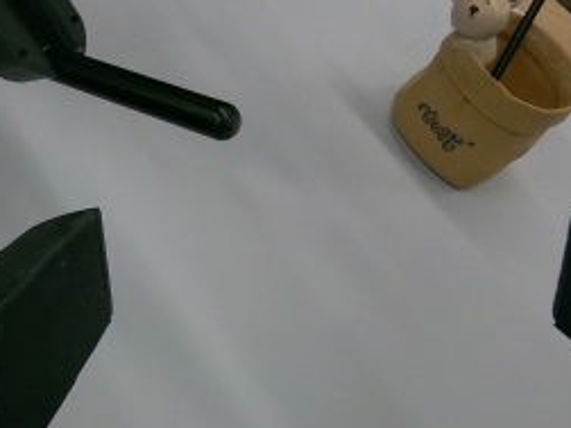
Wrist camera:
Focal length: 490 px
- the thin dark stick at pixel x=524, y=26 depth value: 268 millimeters
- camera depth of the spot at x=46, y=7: 160 millimeters
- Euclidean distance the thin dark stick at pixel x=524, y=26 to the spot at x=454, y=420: 211 millimeters
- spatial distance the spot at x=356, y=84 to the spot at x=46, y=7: 211 millimeters
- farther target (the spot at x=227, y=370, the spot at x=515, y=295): the spot at x=515, y=295
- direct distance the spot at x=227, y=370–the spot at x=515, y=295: 165 millimeters
